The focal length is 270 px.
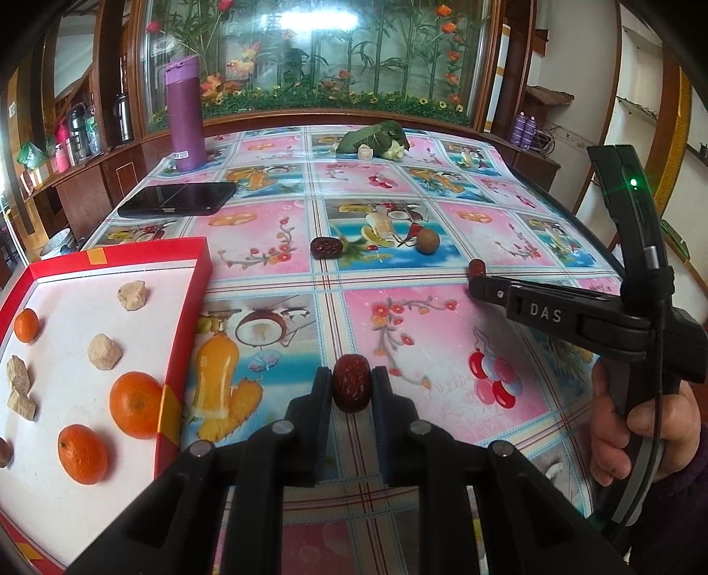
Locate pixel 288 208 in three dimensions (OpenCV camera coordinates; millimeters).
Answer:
(-66, -103, 274)

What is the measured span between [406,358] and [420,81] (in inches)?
58.61

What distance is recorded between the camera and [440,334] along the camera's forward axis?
0.580ft

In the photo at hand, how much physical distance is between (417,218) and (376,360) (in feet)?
0.62

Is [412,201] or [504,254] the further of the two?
[412,201]

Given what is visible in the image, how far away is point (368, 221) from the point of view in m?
0.27

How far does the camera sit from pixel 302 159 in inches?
15.93

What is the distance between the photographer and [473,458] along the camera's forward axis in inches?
2.62

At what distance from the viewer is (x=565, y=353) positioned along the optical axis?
0.17m

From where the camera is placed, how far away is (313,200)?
29.0 cm

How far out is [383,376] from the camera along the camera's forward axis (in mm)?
111

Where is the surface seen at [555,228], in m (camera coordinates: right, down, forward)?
(0.337, -0.126, 0.341)

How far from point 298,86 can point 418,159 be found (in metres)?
0.98

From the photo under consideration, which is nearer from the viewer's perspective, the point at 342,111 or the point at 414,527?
the point at 414,527

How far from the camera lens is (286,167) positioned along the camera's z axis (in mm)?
373

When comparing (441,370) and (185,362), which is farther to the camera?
(441,370)

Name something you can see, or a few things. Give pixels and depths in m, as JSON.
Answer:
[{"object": "purple bottle", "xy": [185, 115], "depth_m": 0.309}, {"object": "red date", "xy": [351, 384], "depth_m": 0.112}, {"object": "red tray", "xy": [186, 335], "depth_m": 0.139}, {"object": "black phone", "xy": [176, 199], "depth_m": 0.269}]

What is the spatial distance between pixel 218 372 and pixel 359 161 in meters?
0.40
